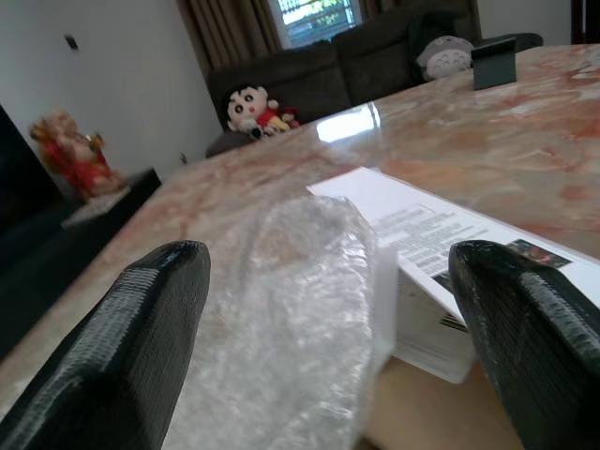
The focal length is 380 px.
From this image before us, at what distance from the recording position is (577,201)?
0.922 feet

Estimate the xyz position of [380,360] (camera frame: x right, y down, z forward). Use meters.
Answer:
(0.034, 0.061, 0.169)

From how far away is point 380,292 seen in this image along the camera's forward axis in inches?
7.03

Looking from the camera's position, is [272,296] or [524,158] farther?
[524,158]

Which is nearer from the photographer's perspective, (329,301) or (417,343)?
(329,301)

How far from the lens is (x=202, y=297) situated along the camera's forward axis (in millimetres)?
100

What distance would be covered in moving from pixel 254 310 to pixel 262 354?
3.3 cm

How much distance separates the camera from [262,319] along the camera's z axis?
186 millimetres

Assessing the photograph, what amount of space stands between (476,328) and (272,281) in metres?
0.126

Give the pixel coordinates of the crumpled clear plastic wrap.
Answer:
(300, 309)

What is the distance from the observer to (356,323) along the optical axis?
16.3 cm

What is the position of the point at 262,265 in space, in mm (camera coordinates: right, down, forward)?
(-24, 25, 221)

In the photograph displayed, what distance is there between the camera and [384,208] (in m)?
0.265

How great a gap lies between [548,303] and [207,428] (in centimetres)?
14.1

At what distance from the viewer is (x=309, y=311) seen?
0.163 meters

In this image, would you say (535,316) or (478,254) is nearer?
(535,316)

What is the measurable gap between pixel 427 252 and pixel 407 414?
0.078 meters

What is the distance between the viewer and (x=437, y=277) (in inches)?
6.89
